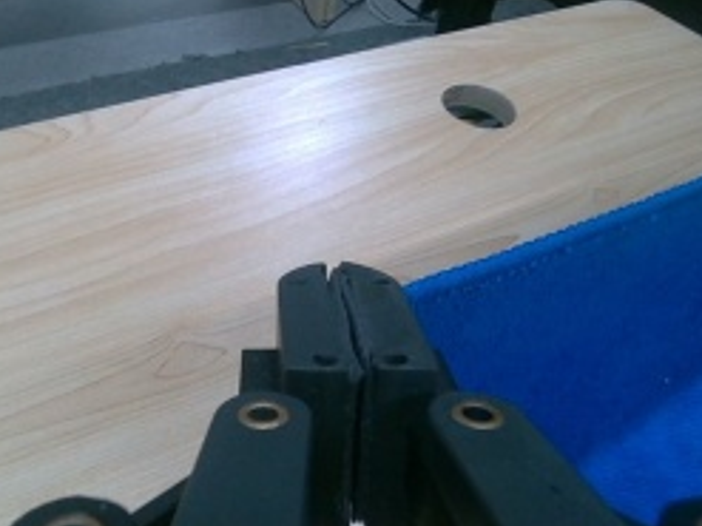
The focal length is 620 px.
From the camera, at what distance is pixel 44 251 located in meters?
0.276

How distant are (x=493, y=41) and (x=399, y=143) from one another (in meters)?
0.163

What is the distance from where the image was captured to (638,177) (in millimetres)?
398

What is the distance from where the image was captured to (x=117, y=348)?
0.821 ft

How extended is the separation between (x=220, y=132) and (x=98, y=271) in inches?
4.86

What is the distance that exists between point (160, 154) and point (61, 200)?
0.203 ft

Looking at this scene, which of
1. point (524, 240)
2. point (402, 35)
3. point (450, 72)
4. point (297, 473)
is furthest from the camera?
point (402, 35)

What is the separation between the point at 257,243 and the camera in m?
0.304

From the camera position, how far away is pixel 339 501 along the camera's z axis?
0.270ft

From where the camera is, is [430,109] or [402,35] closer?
[430,109]

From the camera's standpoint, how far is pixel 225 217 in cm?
31.3

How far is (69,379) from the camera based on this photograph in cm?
23.6

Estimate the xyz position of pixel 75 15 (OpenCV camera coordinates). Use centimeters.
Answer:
(-69.2, -62.4, 148.8)

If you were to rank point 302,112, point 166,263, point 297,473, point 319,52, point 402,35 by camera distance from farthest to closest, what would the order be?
point 402,35 → point 319,52 → point 302,112 → point 166,263 → point 297,473

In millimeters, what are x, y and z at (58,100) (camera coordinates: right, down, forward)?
(-625, -348, 1258)

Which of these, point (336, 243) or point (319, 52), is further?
point (319, 52)

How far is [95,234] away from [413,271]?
0.157 meters

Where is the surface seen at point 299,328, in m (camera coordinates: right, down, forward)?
(-0.008, 0.010, 0.090)

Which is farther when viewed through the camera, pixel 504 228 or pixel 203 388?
pixel 504 228

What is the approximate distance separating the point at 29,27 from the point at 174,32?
35.0cm

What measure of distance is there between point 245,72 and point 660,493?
4.496 ft

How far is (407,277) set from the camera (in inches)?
12.14

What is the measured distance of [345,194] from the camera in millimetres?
341
